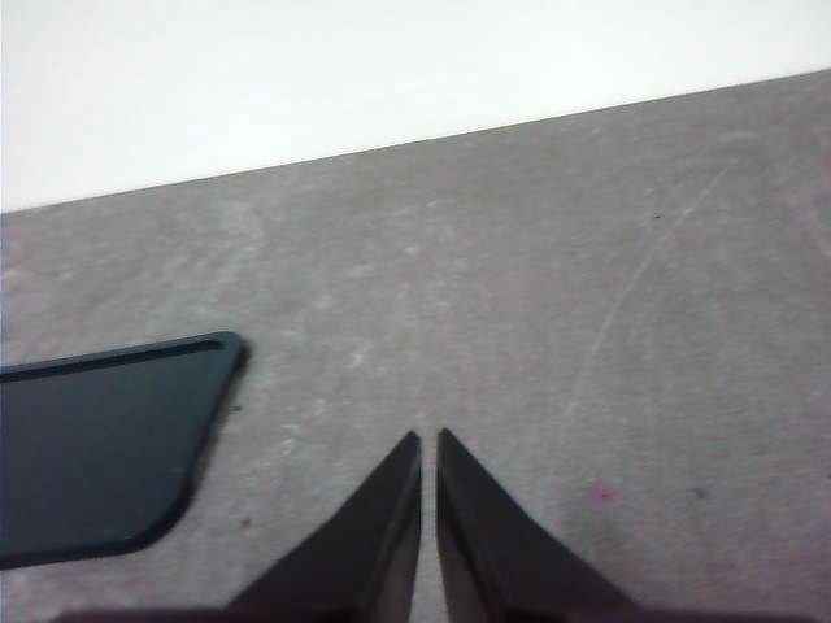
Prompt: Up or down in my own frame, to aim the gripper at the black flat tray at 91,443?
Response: down

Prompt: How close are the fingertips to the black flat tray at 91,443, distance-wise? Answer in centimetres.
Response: 28.1 cm

